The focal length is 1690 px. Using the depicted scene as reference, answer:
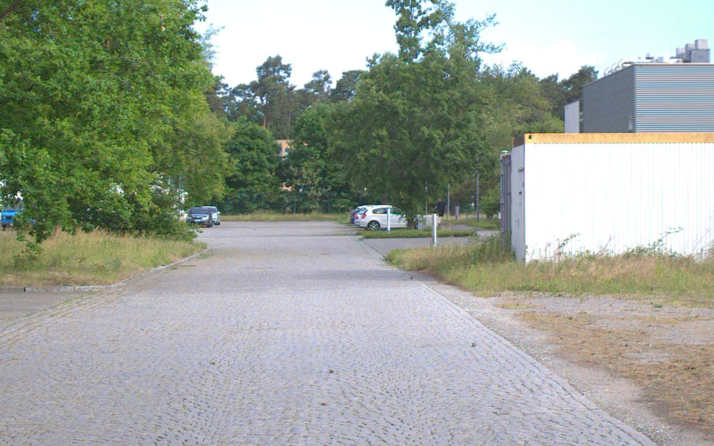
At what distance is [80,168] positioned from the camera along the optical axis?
31.8m

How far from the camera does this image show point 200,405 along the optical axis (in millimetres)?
12752

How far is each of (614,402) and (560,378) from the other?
1.52m

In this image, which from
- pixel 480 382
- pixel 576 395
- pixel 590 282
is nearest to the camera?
pixel 576 395

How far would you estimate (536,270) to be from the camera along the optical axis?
30173mm

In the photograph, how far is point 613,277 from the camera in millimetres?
28499

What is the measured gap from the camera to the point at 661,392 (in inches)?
533

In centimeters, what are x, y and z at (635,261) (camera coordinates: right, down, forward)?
(492, 67, 2999)

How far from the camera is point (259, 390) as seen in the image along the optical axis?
13.7 meters

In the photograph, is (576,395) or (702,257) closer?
(576,395)

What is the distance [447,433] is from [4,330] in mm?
10470

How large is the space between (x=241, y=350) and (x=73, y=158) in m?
15.8

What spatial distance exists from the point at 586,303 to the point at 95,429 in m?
14.1

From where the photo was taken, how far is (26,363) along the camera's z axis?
1624 centimetres

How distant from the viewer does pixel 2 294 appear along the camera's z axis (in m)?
28.1

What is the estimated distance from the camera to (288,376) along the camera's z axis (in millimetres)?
14678

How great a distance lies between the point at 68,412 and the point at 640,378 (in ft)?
16.5

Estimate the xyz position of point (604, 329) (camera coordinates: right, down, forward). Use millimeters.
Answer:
(2919, 1249, 19989)

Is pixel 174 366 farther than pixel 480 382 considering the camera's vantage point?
Yes

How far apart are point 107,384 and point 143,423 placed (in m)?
2.70

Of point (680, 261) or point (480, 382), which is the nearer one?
point (480, 382)

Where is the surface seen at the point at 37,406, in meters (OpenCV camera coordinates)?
(-2.46, 1.40, 12.94)

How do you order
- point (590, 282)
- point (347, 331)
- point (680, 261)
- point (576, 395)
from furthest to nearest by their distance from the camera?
point (680, 261) → point (590, 282) → point (347, 331) → point (576, 395)
